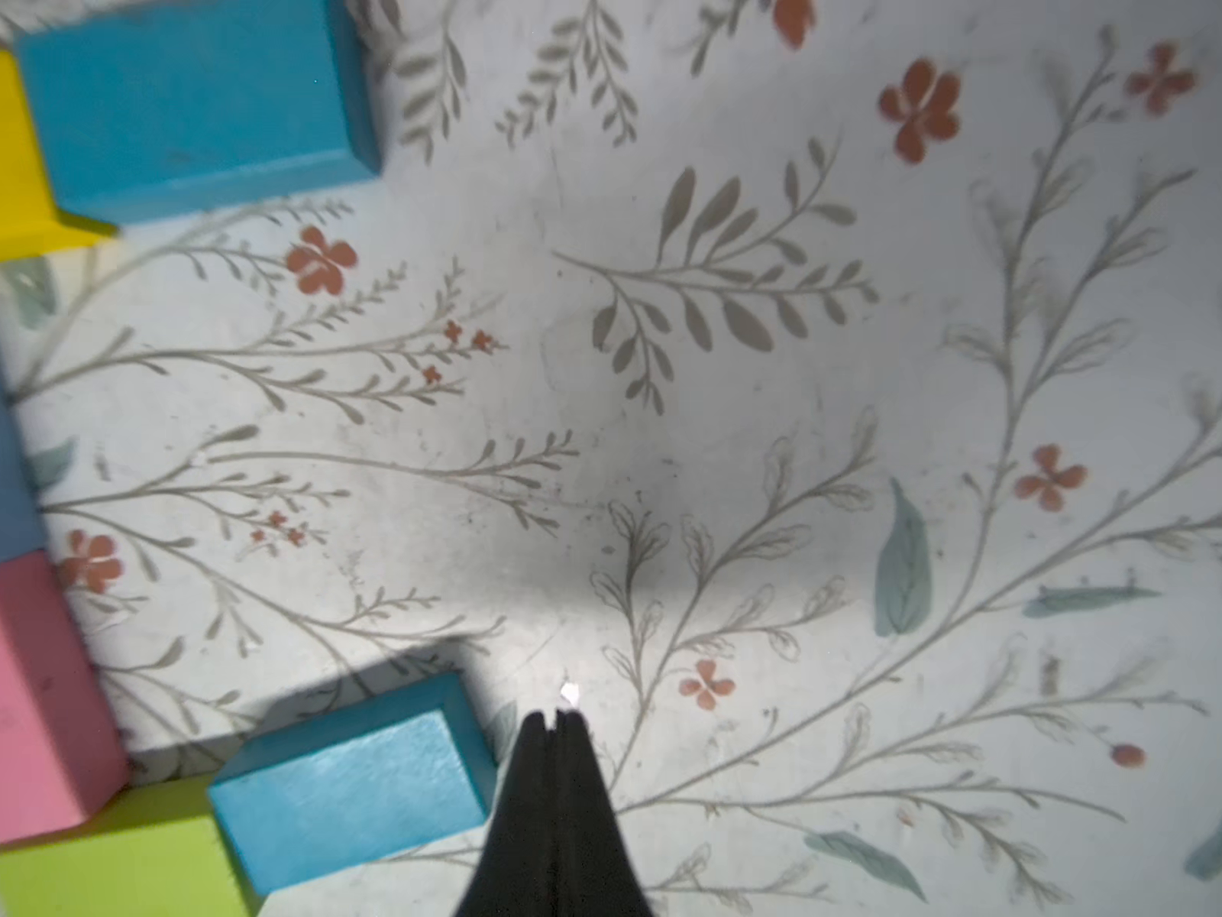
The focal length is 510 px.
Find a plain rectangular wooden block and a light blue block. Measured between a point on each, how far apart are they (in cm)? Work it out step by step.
Plain rectangular wooden block: at (146, 861), depth ~ 12.2 cm
Light blue block: at (375, 778), depth ~ 11.8 cm
Difference in the image plane ~ 6.0 cm
Depth difference = 12.2 - 11.8 = 0.4 cm
Total distance = sqrt(difference in the image plane**2 + depth difference**2) = sqrt(6.0**2 + 0.4**2) = 6.0 cm
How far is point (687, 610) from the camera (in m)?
0.123
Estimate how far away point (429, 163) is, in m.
0.110
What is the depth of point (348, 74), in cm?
9.9
